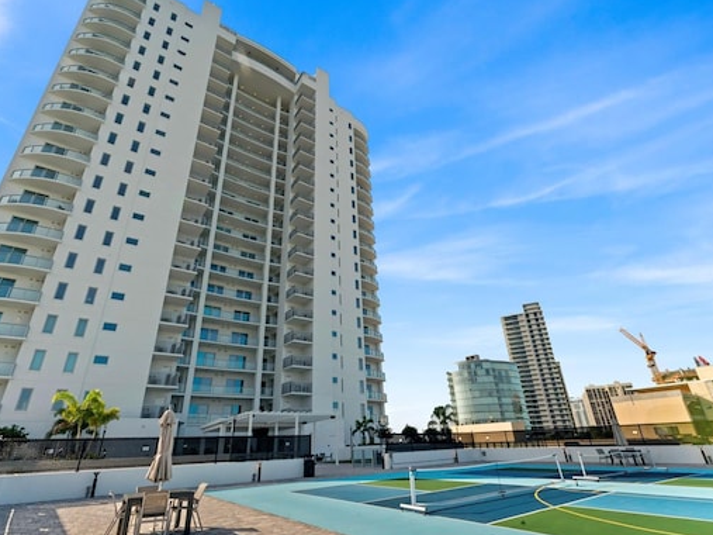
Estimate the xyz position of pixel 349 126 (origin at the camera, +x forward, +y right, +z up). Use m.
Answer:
(58.95, -1.27, 22.98)

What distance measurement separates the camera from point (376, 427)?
138 feet

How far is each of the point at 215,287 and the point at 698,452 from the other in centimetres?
4042

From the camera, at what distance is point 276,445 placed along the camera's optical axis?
2039 centimetres

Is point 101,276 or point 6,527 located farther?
point 101,276

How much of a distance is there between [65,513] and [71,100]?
1547 inches

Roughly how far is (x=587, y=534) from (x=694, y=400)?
4597cm

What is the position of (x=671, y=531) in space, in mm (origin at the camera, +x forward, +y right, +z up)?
(7356, 6403, -5382)

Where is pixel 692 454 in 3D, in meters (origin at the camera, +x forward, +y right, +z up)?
(18.71, 17.32, -9.65)

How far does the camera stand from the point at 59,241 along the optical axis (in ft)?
96.8

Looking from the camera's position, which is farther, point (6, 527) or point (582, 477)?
point (582, 477)

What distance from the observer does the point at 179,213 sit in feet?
119

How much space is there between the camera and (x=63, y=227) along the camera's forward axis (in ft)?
100

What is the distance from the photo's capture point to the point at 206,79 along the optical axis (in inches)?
1694

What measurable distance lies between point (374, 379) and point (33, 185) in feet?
129

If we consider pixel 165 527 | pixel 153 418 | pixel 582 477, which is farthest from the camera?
pixel 153 418

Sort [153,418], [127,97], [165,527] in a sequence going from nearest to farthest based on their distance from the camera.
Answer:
[165,527], [153,418], [127,97]

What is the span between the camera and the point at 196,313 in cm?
3668

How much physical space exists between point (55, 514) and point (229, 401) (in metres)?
27.1

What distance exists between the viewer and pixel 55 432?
22823 millimetres

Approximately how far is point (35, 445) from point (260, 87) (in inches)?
1999

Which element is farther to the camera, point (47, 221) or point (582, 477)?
point (47, 221)

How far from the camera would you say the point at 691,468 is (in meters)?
18.0
